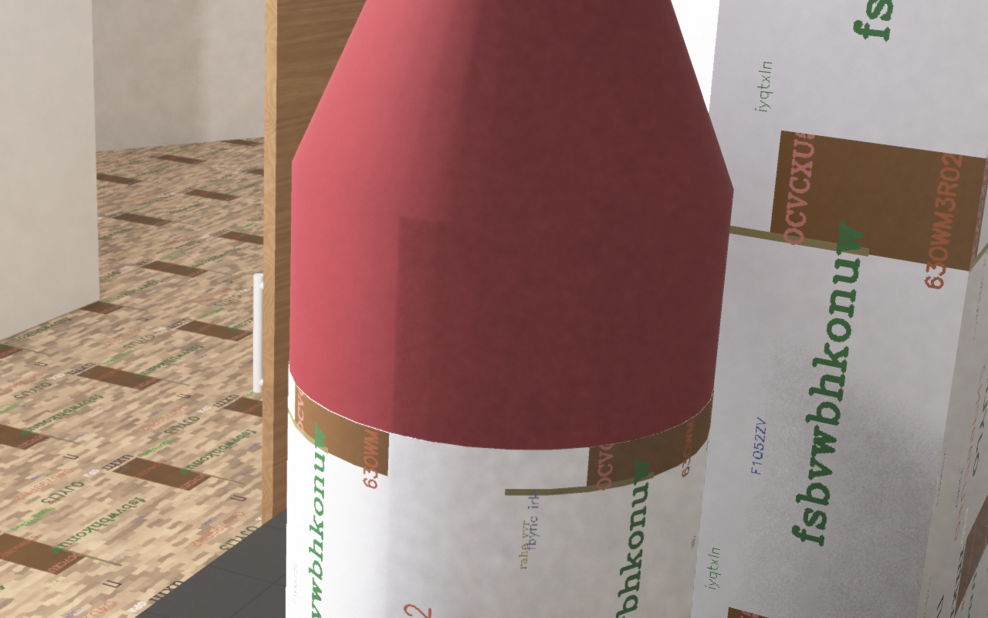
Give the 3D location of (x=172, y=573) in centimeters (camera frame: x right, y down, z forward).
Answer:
(-37.3, 30.7, 178.7)

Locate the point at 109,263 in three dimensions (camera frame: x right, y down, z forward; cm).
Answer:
(-73.6, -8.7, 295.2)

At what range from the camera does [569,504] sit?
0.246 metres

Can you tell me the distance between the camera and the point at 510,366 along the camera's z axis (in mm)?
237

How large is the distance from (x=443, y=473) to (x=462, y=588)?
0.020m

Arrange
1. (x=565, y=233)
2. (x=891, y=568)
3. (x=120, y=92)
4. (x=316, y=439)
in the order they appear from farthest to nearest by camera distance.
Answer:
(x=120, y=92), (x=891, y=568), (x=316, y=439), (x=565, y=233)

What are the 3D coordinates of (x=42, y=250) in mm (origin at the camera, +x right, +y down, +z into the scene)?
(-750, -97, 2560)

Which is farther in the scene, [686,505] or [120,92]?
[120,92]

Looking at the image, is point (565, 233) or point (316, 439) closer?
point (565, 233)

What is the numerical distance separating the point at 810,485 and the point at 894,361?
3.2cm

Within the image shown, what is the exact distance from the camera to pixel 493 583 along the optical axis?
248 millimetres

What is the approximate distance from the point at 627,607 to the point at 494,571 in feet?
0.085

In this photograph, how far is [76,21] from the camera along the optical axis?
254.1 cm

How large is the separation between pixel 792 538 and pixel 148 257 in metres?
2.796

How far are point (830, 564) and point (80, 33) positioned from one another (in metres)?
2.423

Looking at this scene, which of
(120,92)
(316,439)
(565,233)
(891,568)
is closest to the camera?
(565,233)

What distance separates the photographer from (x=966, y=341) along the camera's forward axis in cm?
29.7

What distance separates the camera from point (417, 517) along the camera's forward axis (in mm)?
247

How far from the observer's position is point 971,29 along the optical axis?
0.890 ft

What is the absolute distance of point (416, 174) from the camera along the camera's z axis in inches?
9.22

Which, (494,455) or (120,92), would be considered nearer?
(494,455)

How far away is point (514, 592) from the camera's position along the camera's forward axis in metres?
0.249

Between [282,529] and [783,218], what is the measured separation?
29.8 centimetres
